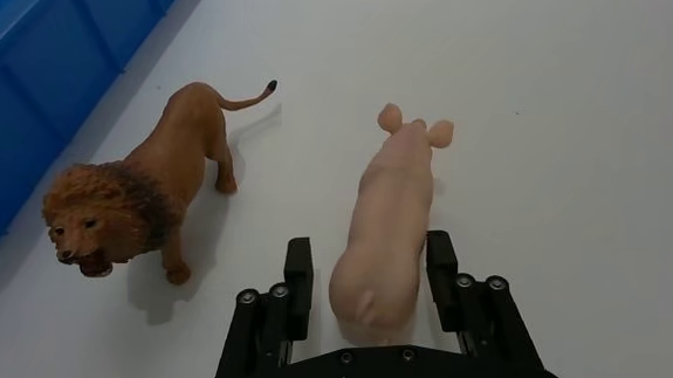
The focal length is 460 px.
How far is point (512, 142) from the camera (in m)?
0.241
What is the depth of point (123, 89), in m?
0.242
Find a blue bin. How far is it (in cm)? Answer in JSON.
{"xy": [67, 4], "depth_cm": 19.3}
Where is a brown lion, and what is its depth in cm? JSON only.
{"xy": [149, 187], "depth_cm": 14.7}
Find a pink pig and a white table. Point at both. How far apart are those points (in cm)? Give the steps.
Pink pig: pixel (391, 204), depth ≈ 16.9 cm
White table: pixel (546, 27), depth ≈ 29.5 cm
Offset in the image plane ≈ 14.4 cm
Depth offset = 29.5 - 16.9 = 12.6 cm
Distance = √(offset in the image plane² + depth offset²) = √(14.4² + 12.6²) = 19.1 cm
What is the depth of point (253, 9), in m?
0.285
